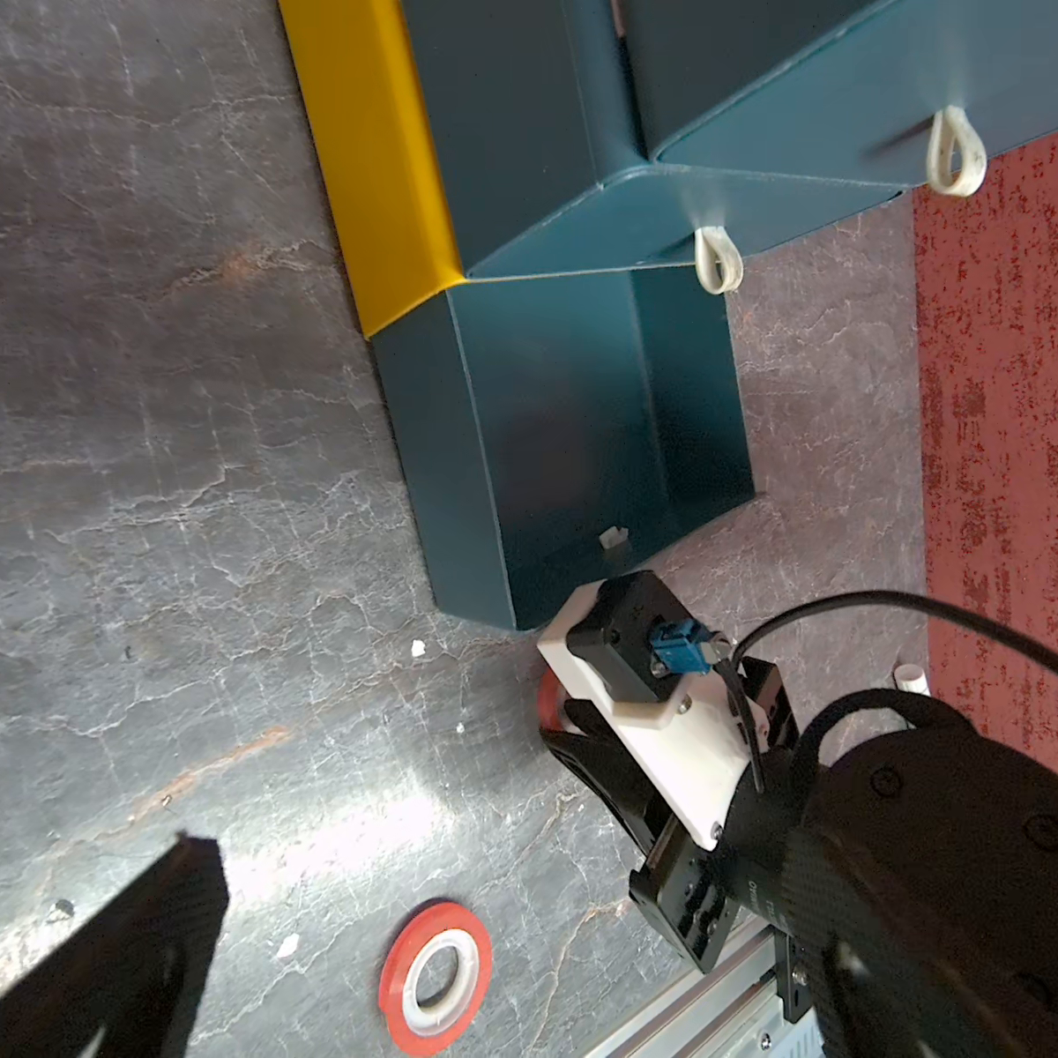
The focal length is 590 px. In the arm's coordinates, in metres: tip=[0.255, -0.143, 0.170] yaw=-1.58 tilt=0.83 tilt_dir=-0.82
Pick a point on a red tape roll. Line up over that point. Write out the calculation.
Red tape roll: at (445, 927)
Going straight down, the gripper lands at: (238, 695)
Offset right in the picture ≈ 0.087 m
Offset up in the picture ≈ -0.106 m
Picture right, in the arm's axes = (cos(yaw), sin(yaw)) = (cos(-1.58), sin(-1.58)) = (-0.009, -1.000)
Picture up, in the arm's axes = (-sin(yaw), cos(yaw)) = (1.000, -0.009)
Move = offset right * picture right + offset up * picture up = 0.087 * (-0.009, -1.000) + (-0.106) * (1.000, -0.009) = (-0.107, -0.086) m
New position = tip + move = (0.255, -0.143) + (-0.107, -0.086) = (0.148, -0.229) m
Distance to move = sqrt((-0.107)^2 + (-0.086)^2) = 0.137 m
Lined up to begin with (within 0.02 m)? 0.137 >= 0.02, so no
